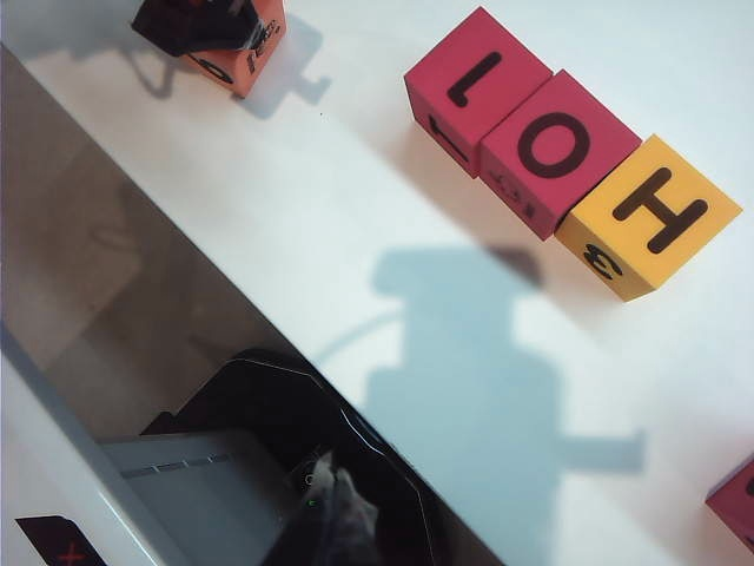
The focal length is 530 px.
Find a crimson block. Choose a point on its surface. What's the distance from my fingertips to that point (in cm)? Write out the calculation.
Where the fingertips would meet: at (333, 490), depth ≈ 9.6 cm
Crimson block: at (548, 153), depth ≈ 24.2 cm
Ahead = object depth − fingertip depth = 24.2 − 9.6 = 14.6 cm
Right of the fingertips ≈ 8.3 cm
Down from the fingertips ≈ -9.5 cm
Total distance = √(ahead² + right² + down²) = √(14.6² + 8.3² + (-9.5)²) = 19.3 cm
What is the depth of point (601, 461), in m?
0.270
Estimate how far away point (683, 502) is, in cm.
26.1
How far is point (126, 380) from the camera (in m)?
1.125
